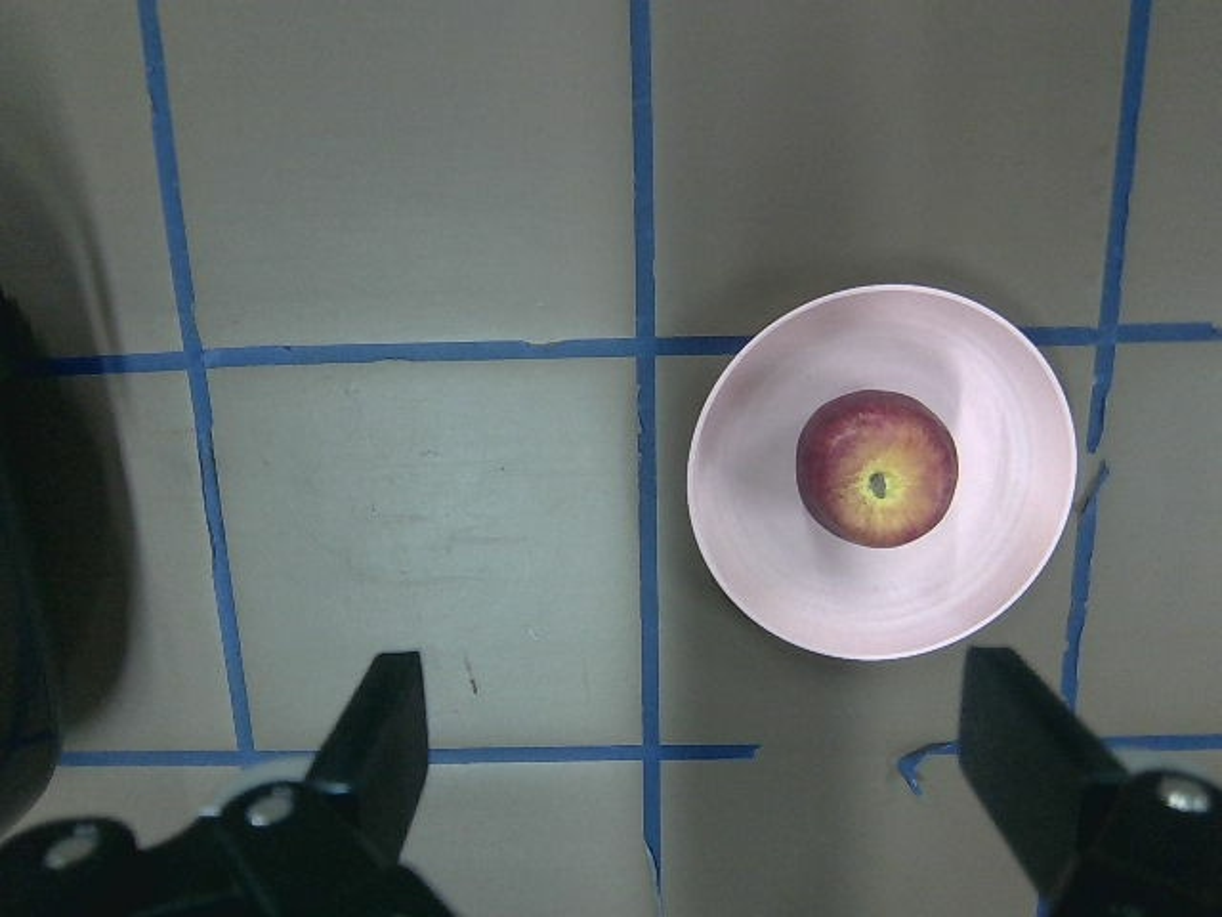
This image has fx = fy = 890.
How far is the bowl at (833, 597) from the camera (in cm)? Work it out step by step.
Actual span ~ 19.8 cm
Opposite edges: (688, 471), (1075, 471)
Span in the image = 1075 - 688 = 387 px
Depth = focal length * actual span / span in the image = 890 * 19.8 / 387 = 45.5 cm
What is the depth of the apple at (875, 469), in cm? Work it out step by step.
Actual span ~ 7.3 cm
Opposite edges: (797, 469), (957, 469)
Span in the image = 957 - 797 = 160 px
Depth = focal length * actual span / span in the image = 890 * 7.3 / 160 = 40.6 cm
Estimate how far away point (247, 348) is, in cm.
47.2
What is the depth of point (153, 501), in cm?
49.2
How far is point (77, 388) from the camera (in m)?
0.48
